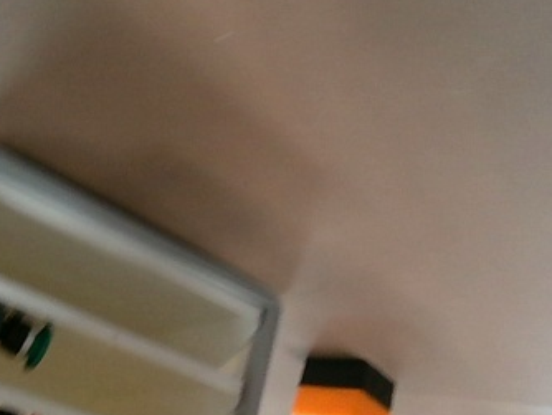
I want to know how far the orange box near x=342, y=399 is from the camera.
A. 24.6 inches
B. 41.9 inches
A

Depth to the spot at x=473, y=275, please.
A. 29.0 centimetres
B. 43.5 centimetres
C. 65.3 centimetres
B

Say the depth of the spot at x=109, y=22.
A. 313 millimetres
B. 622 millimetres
A

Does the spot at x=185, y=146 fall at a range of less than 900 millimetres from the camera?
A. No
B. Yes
B

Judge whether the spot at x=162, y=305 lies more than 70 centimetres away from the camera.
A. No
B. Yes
A

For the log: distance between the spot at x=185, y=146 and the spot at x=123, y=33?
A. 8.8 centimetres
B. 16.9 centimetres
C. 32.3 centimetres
A

